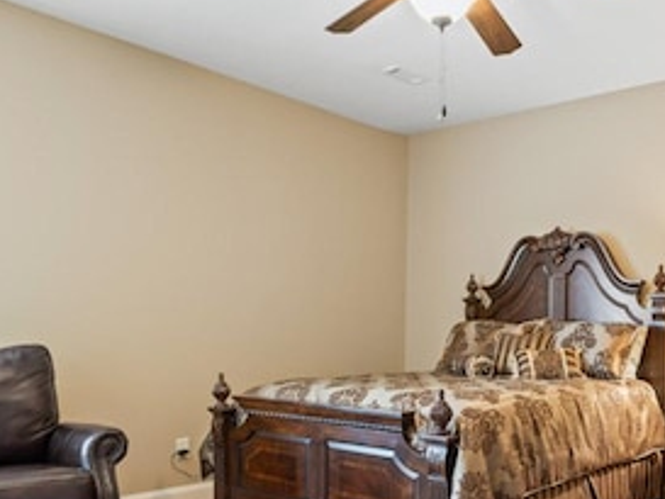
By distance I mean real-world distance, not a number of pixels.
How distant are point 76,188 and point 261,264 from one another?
49.8 inches

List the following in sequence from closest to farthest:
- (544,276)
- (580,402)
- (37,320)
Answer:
(580,402), (37,320), (544,276)

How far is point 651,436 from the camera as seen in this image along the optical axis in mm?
4133

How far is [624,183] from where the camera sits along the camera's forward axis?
4.82 metres

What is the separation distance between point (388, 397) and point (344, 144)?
2.91 meters

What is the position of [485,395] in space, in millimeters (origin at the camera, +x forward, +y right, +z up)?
(3401, 735, -700)

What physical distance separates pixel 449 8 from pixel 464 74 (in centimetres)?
216

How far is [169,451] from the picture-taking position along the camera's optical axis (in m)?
4.71

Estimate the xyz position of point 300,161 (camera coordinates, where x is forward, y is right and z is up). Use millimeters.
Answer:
(5564, -184, 606)

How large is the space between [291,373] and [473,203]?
6.34 feet

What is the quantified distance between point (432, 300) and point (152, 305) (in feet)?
7.49

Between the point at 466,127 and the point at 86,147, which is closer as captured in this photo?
the point at 86,147

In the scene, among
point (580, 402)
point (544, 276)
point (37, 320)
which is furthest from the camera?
point (544, 276)

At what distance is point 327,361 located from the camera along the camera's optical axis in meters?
5.60

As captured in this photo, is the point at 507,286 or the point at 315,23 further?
the point at 507,286

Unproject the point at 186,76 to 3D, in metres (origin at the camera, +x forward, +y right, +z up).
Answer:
(5.00, -0.85, 1.04)

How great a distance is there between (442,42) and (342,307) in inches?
87.5

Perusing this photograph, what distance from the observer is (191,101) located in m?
5.01

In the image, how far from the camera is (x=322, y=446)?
140 inches

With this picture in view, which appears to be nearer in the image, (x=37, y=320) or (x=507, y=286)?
(x=37, y=320)

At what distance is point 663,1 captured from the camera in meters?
3.56

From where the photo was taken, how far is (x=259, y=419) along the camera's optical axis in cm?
392

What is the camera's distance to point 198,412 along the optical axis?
4.85 metres
